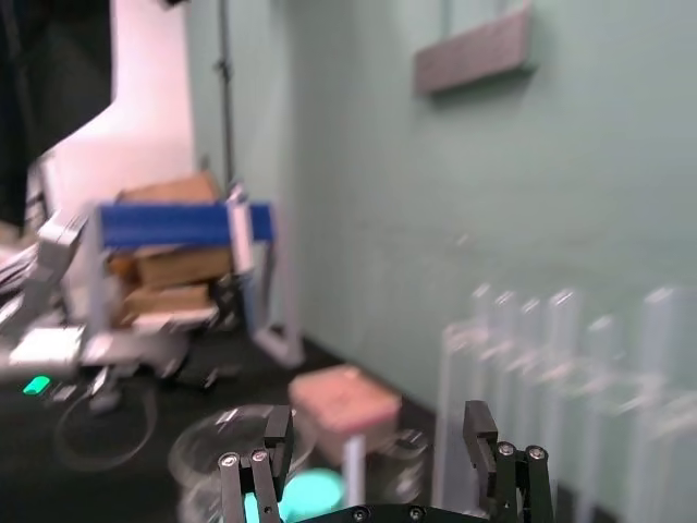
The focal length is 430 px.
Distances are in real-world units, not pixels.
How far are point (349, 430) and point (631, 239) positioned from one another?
1.542ft

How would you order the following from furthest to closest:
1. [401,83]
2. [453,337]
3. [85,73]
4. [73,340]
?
[85,73], [401,83], [73,340], [453,337]

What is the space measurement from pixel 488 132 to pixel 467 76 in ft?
0.34

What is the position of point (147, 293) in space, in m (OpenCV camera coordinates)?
(-0.871, 0.107, 1.812)

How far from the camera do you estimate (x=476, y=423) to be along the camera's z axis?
158 mm

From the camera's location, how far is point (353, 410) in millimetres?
475

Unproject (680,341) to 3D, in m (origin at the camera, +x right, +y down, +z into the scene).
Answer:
(0.430, 0.096, 0.558)

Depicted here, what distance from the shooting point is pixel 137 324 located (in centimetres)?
173.9

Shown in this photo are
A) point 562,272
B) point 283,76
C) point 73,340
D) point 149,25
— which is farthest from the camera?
point 149,25

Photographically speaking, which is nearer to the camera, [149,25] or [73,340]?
[73,340]

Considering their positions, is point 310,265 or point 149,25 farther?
point 149,25

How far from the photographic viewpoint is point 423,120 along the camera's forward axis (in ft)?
3.01

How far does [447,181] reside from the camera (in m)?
0.88

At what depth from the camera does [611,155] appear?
0.61 meters

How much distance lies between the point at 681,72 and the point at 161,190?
1743 millimetres

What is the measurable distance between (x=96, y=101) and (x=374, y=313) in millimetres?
949

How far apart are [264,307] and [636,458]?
0.67 metres

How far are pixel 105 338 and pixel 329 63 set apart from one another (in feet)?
3.34

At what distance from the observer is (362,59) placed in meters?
1.07

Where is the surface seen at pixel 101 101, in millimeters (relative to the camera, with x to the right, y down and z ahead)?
(-688, -457, 1164)

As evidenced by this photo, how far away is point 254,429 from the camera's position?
13.19 inches

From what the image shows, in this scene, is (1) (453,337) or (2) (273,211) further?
(2) (273,211)

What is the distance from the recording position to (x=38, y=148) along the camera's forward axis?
1.10 m
